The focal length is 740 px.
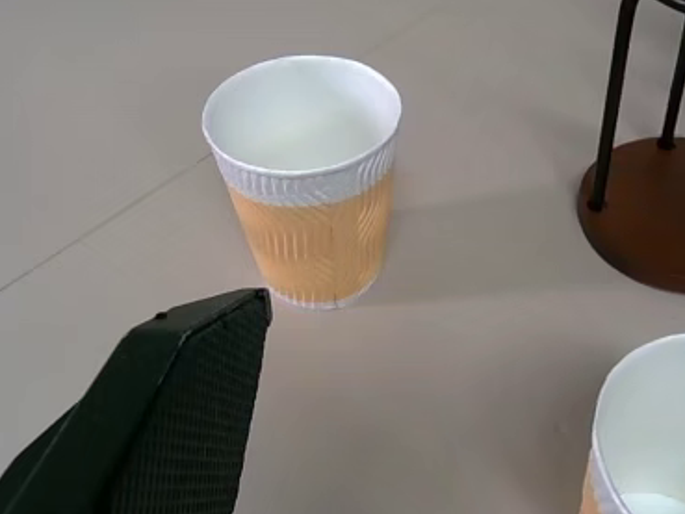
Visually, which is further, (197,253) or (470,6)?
(470,6)

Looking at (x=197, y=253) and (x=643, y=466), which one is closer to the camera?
(x=643, y=466)

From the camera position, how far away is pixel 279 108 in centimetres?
29.9

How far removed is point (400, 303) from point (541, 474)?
98 mm

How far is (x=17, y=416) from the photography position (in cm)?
30.4

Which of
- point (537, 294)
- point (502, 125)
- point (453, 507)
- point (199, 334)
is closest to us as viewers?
point (199, 334)

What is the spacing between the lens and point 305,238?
273 mm

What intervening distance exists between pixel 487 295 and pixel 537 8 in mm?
243

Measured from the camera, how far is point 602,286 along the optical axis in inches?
12.69

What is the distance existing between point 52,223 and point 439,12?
27.1cm

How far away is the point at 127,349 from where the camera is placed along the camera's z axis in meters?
0.078

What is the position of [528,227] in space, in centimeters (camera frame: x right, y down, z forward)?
(9.0, -1.4, 34.9)

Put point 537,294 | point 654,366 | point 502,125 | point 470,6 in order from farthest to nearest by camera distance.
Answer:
point 470,6 → point 502,125 → point 537,294 → point 654,366

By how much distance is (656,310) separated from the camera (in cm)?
31.1

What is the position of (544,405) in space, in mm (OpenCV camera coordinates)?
(81, 60, 287)

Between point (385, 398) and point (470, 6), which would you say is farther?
point (470, 6)

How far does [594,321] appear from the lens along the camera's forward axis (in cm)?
31.1

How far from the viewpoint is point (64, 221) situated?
0.373 m

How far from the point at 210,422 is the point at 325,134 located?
0.231 m

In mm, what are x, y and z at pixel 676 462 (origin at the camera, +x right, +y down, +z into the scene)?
(104, 64, 216)

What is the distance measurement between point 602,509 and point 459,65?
1.029ft

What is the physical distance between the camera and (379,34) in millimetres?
462

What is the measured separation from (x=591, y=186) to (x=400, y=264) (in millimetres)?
101
